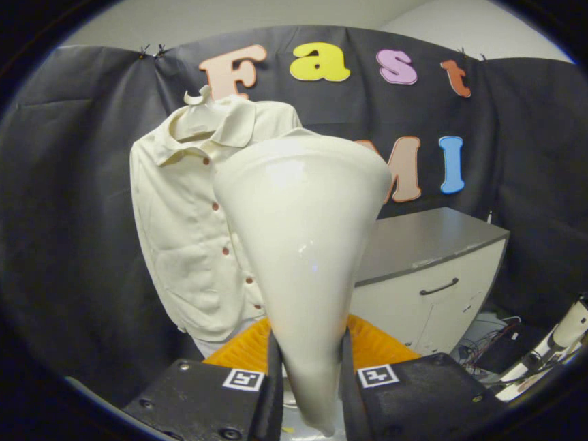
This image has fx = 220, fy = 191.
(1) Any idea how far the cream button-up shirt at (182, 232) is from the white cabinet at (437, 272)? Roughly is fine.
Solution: 54 cm
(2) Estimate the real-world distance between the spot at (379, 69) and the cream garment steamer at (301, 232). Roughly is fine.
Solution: 92 cm
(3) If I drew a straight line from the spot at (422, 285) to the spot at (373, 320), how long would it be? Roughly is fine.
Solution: 14 cm
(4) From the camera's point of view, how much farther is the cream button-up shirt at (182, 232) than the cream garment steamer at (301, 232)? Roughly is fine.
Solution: 31 cm
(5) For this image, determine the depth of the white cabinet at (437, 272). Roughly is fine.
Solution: 38 cm
